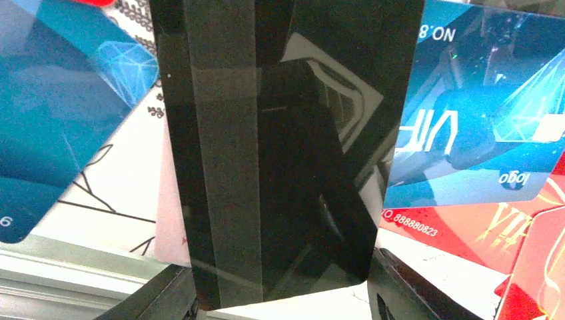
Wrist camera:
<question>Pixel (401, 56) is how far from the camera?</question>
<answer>Approximately 2.4 in.</answer>
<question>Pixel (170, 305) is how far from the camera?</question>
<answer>Approximately 2.4 in.</answer>
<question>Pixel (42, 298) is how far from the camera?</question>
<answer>Approximately 3.6 in.</answer>
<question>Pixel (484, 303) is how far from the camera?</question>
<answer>Approximately 4.8 in.</answer>
